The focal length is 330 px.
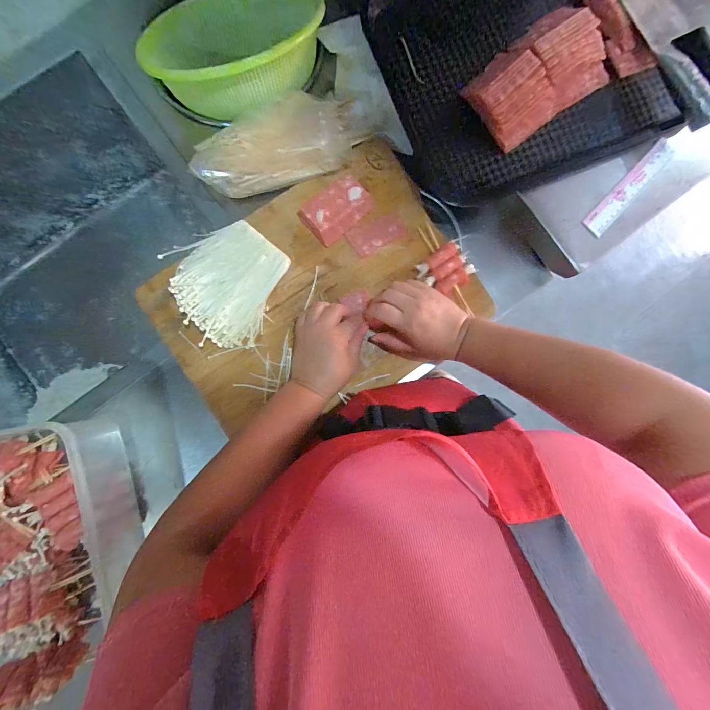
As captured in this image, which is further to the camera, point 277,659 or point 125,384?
point 125,384

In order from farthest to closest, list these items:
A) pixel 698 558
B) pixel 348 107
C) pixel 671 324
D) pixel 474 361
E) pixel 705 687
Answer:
pixel 671 324 > pixel 348 107 > pixel 474 361 > pixel 698 558 > pixel 705 687

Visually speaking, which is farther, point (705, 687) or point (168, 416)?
point (168, 416)

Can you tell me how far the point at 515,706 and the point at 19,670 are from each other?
0.57 meters

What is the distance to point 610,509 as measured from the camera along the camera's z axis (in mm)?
149

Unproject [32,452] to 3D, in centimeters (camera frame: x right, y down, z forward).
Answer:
(-40.7, 12.3, 41.9)

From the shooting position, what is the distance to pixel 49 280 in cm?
71.3

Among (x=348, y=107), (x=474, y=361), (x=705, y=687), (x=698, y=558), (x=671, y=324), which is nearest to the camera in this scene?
(x=705, y=687)

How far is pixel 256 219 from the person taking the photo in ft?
1.49

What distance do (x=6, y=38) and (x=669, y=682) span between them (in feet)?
2.88

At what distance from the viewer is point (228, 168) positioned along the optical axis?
42.2 cm

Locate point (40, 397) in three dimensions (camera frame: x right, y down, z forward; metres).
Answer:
(-0.645, 0.087, 0.680)

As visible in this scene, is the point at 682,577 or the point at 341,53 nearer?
the point at 682,577

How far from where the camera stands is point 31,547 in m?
0.39

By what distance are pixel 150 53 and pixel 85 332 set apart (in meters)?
0.54

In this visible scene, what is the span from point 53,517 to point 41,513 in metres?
0.01

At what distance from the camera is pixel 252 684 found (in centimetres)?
13.5

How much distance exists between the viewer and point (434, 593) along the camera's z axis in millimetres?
143

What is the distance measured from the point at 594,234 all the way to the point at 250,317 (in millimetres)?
454

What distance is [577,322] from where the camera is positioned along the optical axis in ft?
4.85

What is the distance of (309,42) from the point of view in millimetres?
445

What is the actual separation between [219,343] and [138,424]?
174 mm

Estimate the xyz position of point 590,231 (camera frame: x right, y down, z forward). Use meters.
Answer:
(0.306, -0.160, 0.432)
